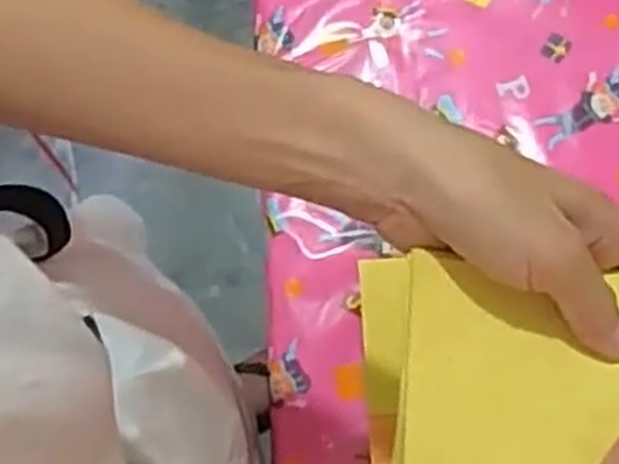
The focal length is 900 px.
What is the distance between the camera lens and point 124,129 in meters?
0.344

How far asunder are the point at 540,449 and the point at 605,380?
3.6cm

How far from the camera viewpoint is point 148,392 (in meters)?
0.456

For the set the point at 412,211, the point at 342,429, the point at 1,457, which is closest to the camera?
the point at 1,457

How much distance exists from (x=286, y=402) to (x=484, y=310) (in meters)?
0.317

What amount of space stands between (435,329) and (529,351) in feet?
0.123

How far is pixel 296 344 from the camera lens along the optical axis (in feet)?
2.063

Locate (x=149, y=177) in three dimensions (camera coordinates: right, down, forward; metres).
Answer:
(-0.243, -0.085, 1.411)

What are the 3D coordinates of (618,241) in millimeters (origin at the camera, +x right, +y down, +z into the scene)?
(116, 4, 329)

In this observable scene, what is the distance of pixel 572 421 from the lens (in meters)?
0.324

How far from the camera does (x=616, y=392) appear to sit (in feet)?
1.078

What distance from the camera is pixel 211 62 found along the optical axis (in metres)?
0.325

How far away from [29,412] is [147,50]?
0.425 ft

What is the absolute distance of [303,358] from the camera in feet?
2.062

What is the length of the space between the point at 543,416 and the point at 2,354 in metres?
0.184

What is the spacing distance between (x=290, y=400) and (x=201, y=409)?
14.2 centimetres

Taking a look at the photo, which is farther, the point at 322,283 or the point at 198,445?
the point at 322,283

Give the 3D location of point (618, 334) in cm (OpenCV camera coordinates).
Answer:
(11.3, 3.8, 32.5)

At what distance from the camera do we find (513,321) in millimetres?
329

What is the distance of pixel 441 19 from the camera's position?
26.17 inches

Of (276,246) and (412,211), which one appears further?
(276,246)

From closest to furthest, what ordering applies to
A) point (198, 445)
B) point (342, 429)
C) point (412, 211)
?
point (412, 211) < point (198, 445) < point (342, 429)

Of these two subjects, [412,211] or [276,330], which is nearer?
[412,211]
